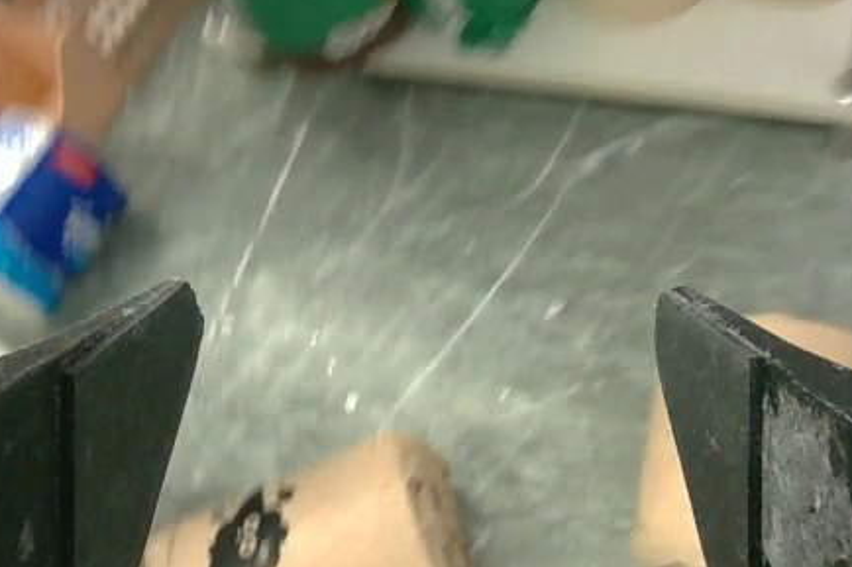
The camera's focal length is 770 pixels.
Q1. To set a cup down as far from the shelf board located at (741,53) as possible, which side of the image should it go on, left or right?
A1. Left

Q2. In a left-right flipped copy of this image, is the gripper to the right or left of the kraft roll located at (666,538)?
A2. Right

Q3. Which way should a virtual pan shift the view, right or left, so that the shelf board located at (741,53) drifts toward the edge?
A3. Left

